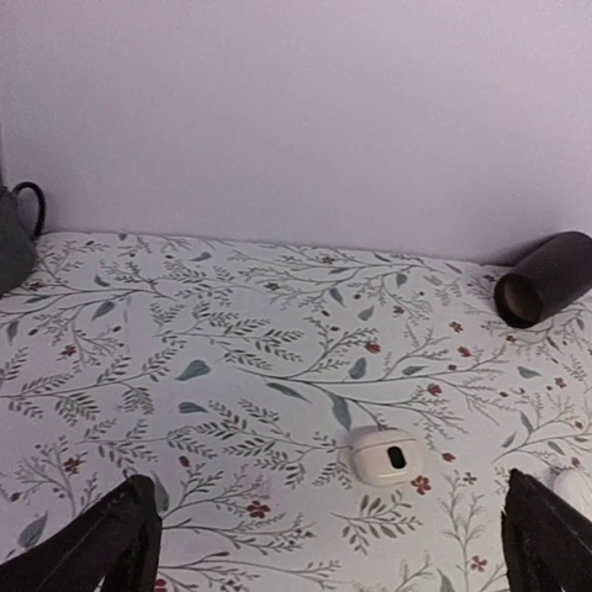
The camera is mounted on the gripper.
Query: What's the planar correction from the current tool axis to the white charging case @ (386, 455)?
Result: It's 42 millimetres to the right and 148 millimetres down in the gripper's frame.
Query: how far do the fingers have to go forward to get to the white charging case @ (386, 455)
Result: Something like 149 millimetres.
